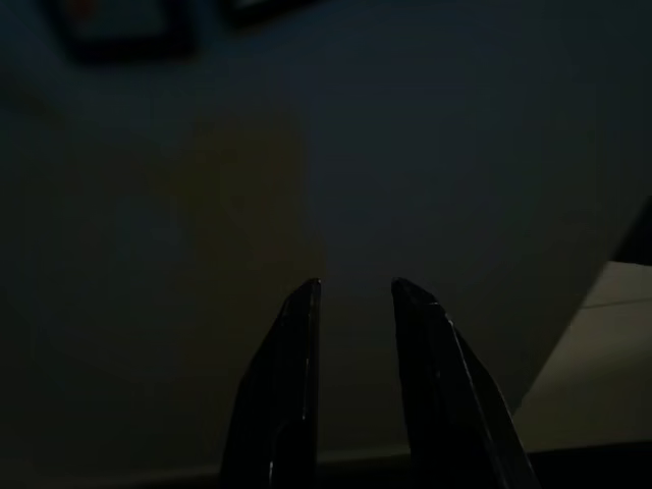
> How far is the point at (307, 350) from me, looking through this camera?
8.2cm
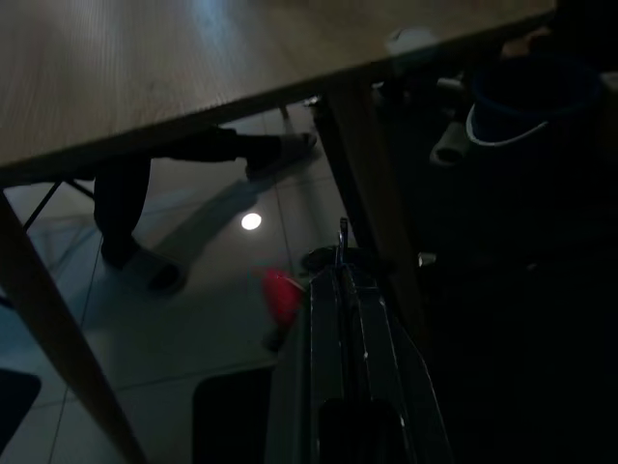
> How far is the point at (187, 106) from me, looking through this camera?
26.7cm
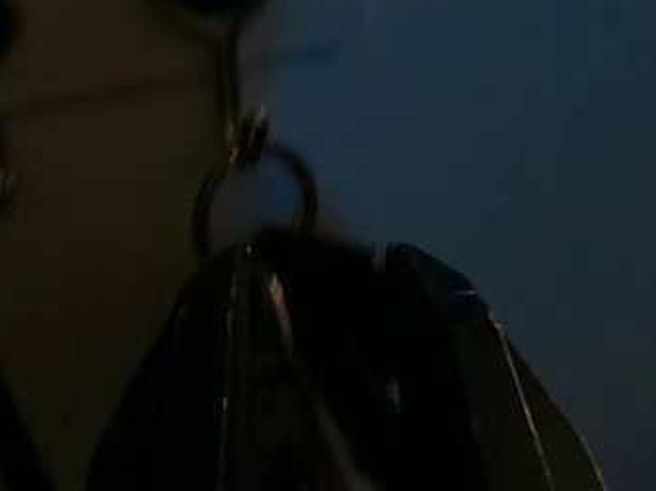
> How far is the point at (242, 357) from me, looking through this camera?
8.8cm
